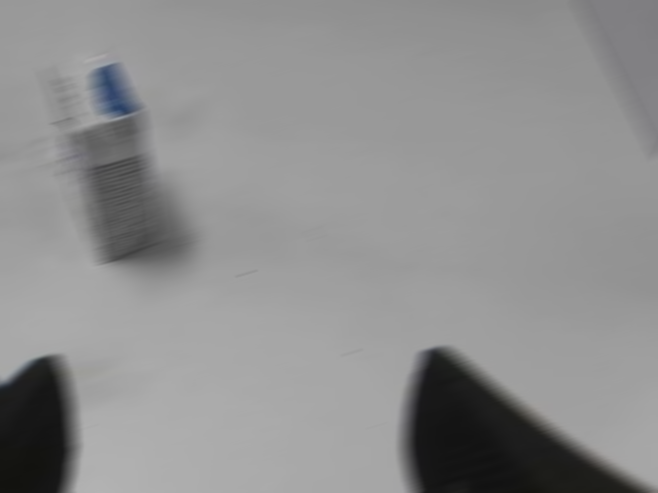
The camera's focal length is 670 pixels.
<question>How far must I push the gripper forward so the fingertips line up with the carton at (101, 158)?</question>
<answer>Around 234 mm</answer>
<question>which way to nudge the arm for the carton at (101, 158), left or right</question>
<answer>Left</answer>
